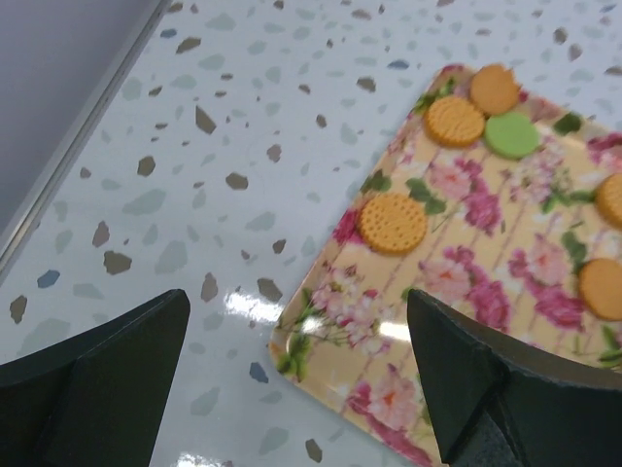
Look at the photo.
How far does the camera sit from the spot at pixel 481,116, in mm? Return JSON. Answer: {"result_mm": 308}
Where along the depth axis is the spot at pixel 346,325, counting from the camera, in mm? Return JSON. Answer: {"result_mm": 257}
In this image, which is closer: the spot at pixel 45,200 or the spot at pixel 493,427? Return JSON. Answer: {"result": "spot at pixel 493,427"}
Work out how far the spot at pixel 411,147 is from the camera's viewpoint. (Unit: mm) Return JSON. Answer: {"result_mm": 310}
